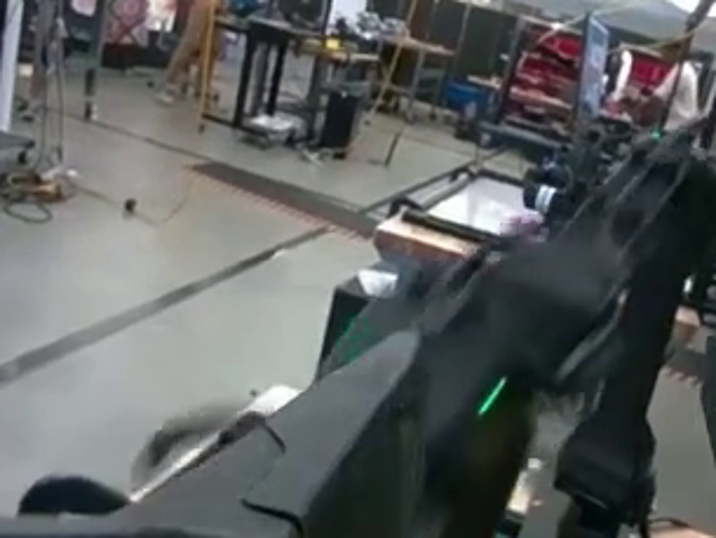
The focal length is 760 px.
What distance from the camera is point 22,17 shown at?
4239 mm

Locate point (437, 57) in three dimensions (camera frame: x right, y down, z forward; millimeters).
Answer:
(595, -1559, 5548)

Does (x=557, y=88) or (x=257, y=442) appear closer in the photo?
(x=257, y=442)

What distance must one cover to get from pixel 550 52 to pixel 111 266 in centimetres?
218.9

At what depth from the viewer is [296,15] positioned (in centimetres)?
569.2

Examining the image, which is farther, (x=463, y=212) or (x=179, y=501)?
(x=463, y=212)

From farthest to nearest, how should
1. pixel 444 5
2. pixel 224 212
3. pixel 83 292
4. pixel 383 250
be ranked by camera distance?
pixel 444 5
pixel 224 212
pixel 83 292
pixel 383 250

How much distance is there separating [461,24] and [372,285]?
361.1 cm

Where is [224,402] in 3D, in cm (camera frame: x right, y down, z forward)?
(-41.4, 42.9, 260.3)

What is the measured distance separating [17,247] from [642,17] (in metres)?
4.025

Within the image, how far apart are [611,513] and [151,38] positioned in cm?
586.4

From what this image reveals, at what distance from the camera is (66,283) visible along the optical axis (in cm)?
324.0

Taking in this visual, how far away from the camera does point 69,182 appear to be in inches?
171.57

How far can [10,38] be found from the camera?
13.681 feet

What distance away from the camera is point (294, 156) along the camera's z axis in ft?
19.465

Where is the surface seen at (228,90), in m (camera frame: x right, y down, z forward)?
(-0.969, -1.393, 6.152)

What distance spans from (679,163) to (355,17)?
5.516m

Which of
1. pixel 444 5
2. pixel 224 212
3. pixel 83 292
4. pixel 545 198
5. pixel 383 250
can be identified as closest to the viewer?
pixel 545 198

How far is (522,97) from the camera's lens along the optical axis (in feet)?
11.268

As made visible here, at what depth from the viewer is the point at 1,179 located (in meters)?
4.074

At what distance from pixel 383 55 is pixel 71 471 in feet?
14.004

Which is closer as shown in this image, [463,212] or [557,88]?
[463,212]

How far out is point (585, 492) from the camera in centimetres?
67.2
